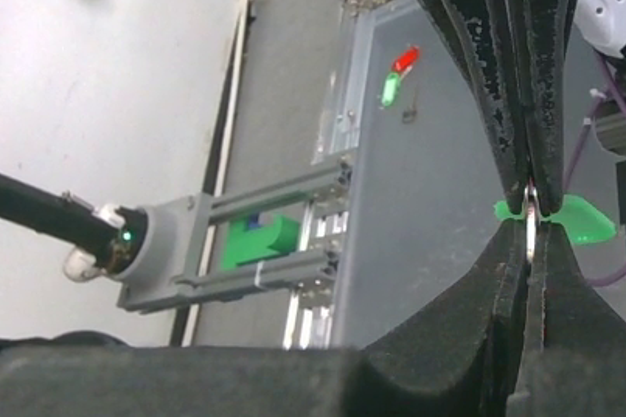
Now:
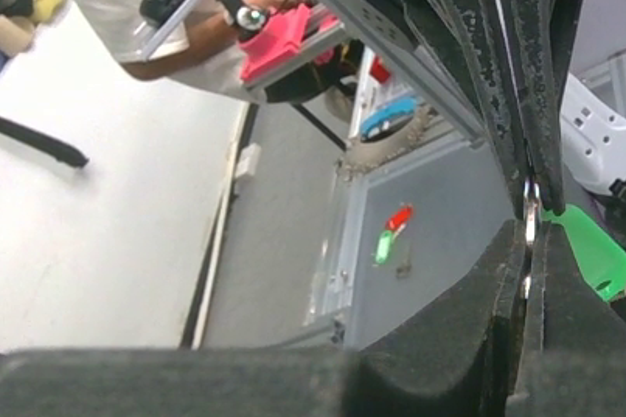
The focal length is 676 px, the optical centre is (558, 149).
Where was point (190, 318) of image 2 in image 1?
[215, 137]
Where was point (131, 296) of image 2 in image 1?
[156, 115]
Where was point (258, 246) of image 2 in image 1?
[277, 71]
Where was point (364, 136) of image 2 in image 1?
out of view
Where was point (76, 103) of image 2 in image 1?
out of view
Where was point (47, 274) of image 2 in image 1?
[73, 91]
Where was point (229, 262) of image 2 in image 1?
[249, 85]
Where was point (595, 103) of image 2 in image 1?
out of view
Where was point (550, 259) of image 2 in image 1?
on the gripper
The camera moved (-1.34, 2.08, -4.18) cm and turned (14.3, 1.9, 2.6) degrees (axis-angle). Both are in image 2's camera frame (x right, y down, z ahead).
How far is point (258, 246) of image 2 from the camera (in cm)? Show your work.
Same point in image 1: (277, 71)
Lens distortion: small
Corrected for the turn = (277, 71) rotated by (-14.3, -1.9, -2.6) degrees = (249, 254)
Disparity in x = 249 - 258 = -9 px, too small to triangulate
Depth by eye ≈ 254.3 cm
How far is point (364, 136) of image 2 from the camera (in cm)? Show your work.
Same point in image 1: out of view, so can't triangulate
Depth by eye ≈ 110.7 cm
